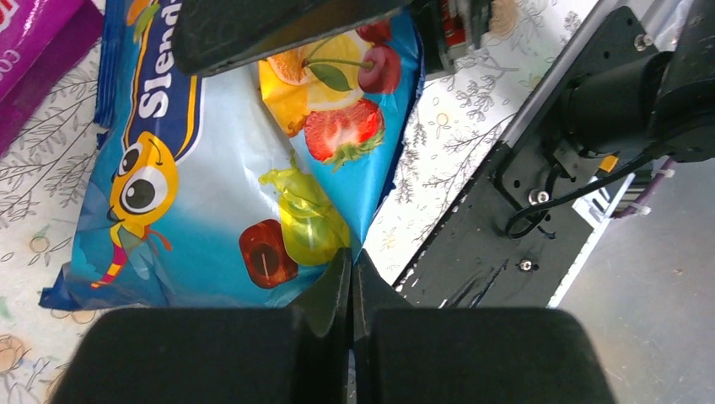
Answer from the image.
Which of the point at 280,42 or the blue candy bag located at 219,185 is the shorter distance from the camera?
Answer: point at 280,42
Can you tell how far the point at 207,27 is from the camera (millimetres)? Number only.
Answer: 104
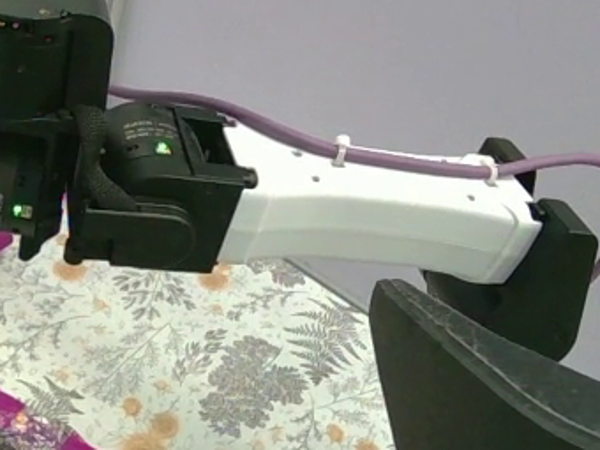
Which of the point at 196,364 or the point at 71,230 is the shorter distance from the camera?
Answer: point at 71,230
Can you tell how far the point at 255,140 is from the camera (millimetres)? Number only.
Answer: 387
